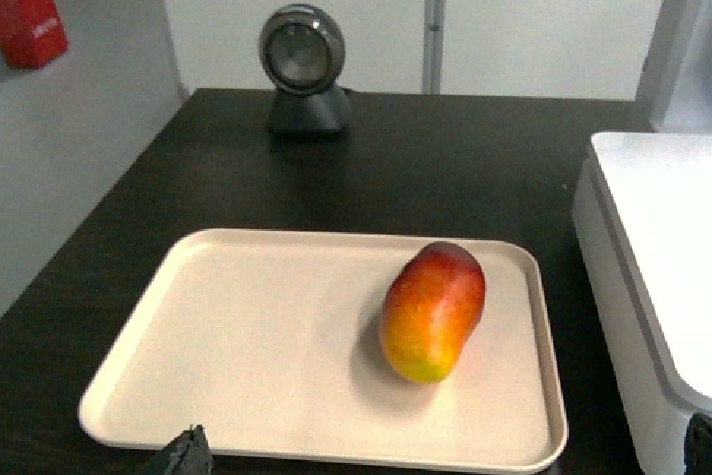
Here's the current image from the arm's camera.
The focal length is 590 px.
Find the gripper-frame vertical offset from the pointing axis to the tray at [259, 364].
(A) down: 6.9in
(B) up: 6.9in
(A)
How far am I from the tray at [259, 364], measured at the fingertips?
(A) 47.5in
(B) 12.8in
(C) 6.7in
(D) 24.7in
(B)
